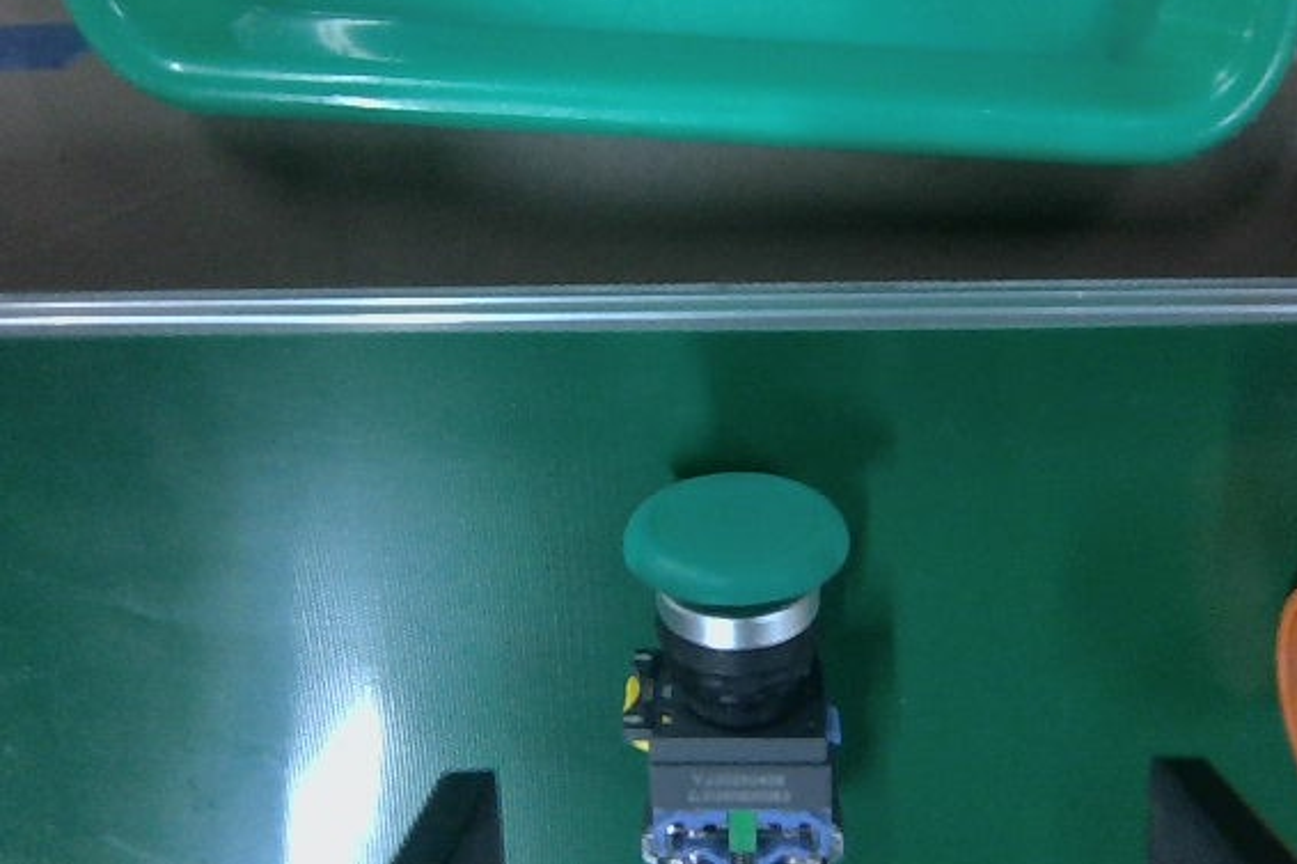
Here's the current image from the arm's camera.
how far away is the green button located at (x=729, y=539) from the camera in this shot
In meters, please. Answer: 0.187 m.
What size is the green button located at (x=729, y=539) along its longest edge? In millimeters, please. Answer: 41 mm.
